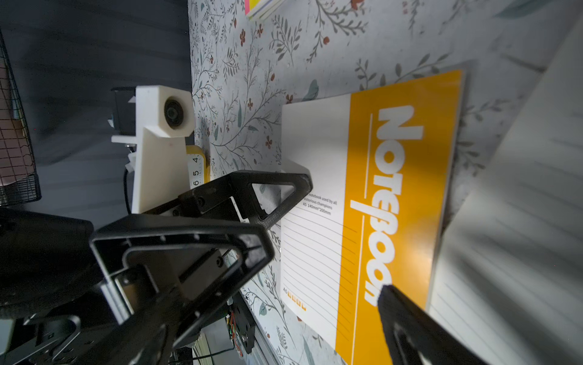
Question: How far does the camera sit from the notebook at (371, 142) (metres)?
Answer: From where the picture was taken, the notebook at (371, 142) is about 0.135 meters away.

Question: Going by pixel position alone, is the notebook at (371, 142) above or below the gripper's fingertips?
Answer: The notebook at (371, 142) appears above the gripper's fingertips in the photo.

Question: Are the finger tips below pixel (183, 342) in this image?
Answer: No.

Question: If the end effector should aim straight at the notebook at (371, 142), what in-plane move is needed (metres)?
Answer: The gripper is lined up with the notebook at (371, 142) once it moves 0.058 meters right and 0.048 meters up.

